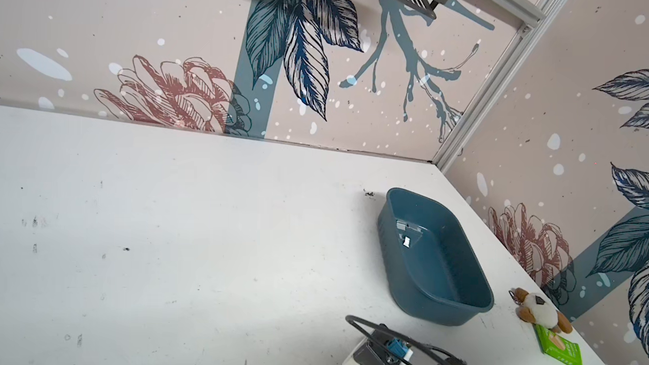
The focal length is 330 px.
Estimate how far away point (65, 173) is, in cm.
44.0
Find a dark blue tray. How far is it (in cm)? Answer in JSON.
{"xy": [430, 229], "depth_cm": 69.3}
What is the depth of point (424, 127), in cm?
92.9
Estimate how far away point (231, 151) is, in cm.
62.3
